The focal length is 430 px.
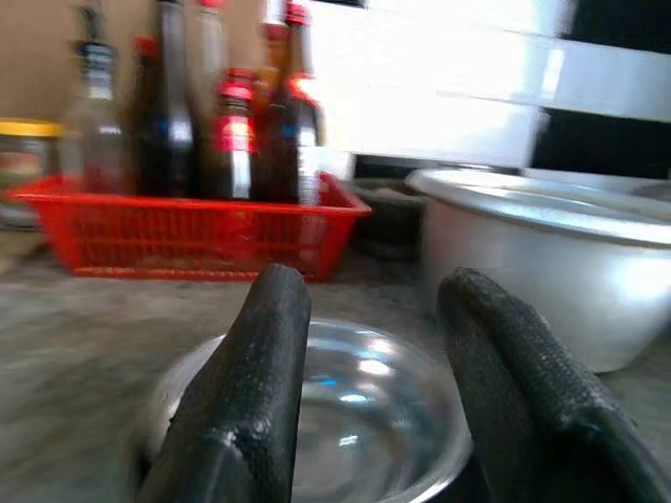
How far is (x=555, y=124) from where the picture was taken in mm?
688

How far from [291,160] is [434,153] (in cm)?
32.5

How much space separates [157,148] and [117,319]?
0.166m

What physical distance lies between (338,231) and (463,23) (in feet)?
1.334

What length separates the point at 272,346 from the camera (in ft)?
0.222

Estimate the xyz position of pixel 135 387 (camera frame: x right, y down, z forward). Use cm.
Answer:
(-12.0, 8.6, 25.5)

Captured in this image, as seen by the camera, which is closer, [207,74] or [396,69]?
[207,74]

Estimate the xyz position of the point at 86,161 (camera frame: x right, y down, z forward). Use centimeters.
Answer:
(-22.3, -7.4, 38.1)

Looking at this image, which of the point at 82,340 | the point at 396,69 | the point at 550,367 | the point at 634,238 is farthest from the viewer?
the point at 396,69

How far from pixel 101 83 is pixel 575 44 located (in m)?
0.660

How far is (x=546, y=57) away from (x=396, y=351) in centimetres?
60.4

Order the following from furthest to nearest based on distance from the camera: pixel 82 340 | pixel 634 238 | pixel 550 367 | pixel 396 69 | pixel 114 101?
1. pixel 396 69
2. pixel 114 101
3. pixel 82 340
4. pixel 634 238
5. pixel 550 367

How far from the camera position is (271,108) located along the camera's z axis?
0.412m

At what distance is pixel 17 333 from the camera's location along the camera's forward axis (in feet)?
0.957

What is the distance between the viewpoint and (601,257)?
263 mm

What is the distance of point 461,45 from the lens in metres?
0.616

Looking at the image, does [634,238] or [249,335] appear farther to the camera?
[634,238]

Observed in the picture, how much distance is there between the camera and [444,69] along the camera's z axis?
622mm

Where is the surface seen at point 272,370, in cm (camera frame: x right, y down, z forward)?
(-0.9, 1.9, 6.3)

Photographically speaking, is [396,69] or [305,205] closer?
[305,205]

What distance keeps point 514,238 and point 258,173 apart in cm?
24.5

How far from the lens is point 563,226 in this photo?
0.258 meters

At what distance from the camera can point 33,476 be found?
19.0 cm
